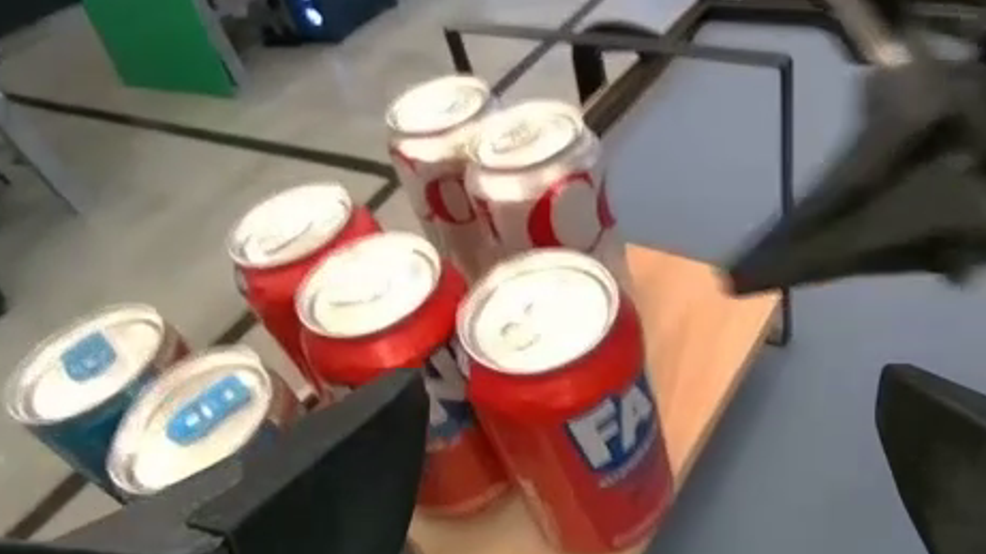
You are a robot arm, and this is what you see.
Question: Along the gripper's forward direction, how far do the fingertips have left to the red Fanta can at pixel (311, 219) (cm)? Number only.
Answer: 20.2

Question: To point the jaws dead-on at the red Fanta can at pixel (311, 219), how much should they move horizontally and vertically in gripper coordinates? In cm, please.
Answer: left by 13.5, down by 2.3

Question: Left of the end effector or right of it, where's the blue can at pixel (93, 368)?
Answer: left

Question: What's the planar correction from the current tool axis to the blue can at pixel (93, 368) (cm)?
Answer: left by 18.1, down by 5.3

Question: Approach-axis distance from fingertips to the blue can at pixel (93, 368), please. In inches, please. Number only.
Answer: 4.5

